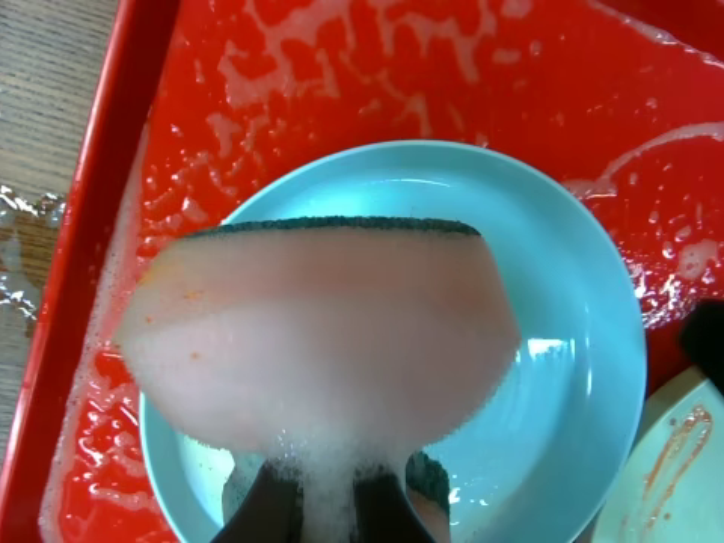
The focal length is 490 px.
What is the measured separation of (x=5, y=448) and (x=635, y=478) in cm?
25.9

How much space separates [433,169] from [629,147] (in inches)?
3.35

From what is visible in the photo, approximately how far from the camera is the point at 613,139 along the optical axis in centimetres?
19.5

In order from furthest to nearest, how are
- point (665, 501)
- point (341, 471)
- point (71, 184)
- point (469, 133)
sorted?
point (665, 501) → point (469, 133) → point (71, 184) → point (341, 471)

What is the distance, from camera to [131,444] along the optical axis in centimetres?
17.6

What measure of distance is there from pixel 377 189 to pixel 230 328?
4.38 inches

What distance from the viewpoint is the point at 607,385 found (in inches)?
7.81

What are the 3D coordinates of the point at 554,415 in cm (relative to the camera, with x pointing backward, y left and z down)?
(-20.6, -7.9, 5.9)

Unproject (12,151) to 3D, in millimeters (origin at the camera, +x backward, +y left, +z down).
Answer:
(-153, 115, -40)

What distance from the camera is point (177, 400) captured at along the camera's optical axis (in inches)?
2.93

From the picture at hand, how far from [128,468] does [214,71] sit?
0.147 metres

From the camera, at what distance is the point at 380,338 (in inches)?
2.82

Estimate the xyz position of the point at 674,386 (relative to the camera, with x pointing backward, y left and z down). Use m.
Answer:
(-0.223, -0.137, 0.051)

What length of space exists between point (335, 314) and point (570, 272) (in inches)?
5.64

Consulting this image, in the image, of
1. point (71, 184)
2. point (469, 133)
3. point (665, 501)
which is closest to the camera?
point (71, 184)

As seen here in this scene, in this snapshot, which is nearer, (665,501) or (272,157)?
(272,157)

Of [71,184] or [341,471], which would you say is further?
[71,184]

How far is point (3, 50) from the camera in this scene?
0.147 metres

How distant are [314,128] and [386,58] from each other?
0.116ft

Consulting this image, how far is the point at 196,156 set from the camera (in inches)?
6.43

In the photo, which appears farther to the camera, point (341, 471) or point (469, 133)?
point (469, 133)

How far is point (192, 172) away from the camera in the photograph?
164mm

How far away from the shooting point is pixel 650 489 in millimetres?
228
